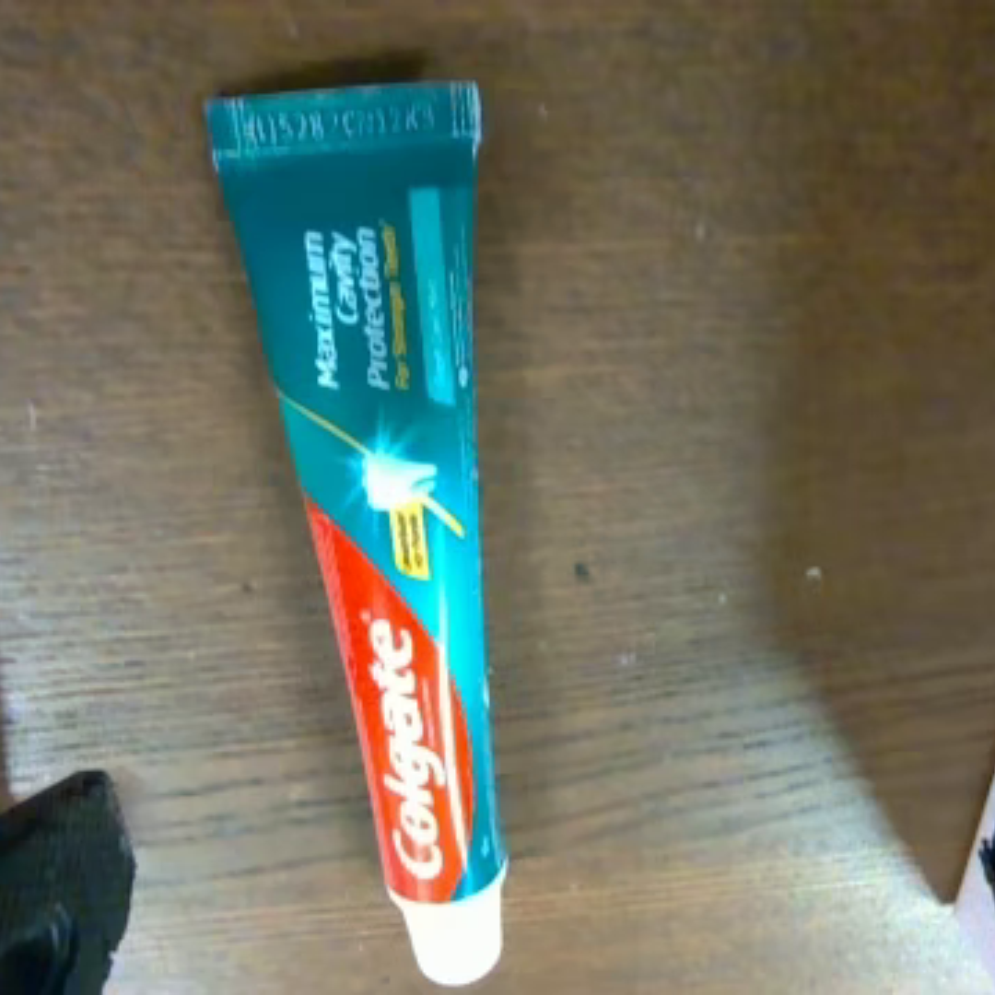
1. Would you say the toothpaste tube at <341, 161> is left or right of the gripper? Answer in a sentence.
From the hand's current position, the toothpaste tube at <341, 161> is to the left.
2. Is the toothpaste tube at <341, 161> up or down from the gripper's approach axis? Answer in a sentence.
In the gripper frame, the vertical direction toward the toothpaste tube at <341, 161> is up.
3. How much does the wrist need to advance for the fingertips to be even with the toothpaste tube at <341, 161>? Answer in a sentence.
To be level with the toothpaste tube at <341, 161>, the gripper must still advance 0.049 meters.
